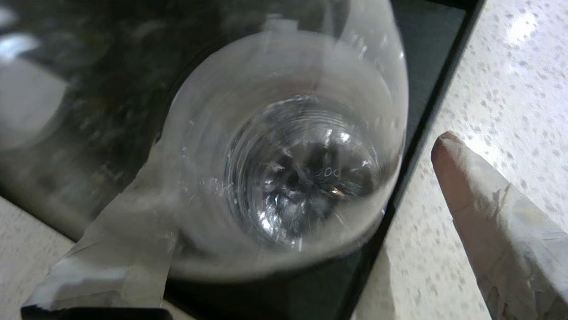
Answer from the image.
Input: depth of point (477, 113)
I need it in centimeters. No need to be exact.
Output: 19 cm
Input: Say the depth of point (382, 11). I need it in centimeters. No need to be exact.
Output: 20 cm
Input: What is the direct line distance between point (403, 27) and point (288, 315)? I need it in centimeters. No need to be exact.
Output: 18 cm
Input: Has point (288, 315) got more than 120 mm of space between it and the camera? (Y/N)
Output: Y
